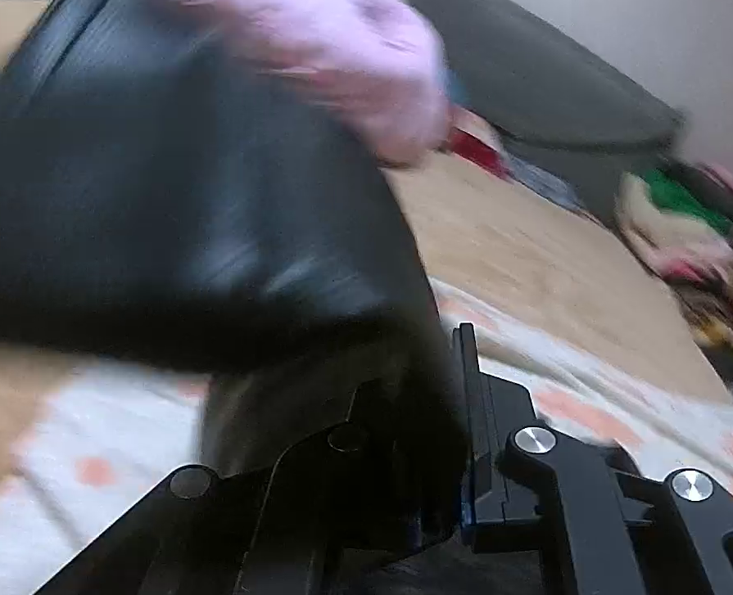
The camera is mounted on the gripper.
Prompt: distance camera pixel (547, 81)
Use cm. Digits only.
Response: 182.3

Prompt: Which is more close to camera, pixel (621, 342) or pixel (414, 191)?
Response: pixel (621, 342)

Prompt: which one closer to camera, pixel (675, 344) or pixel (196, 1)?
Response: pixel (196, 1)

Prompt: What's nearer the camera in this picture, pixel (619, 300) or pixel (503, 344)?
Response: pixel (503, 344)

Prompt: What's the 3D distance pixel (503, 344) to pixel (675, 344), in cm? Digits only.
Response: 71.5

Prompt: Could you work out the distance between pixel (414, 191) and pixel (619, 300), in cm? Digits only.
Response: 57.1

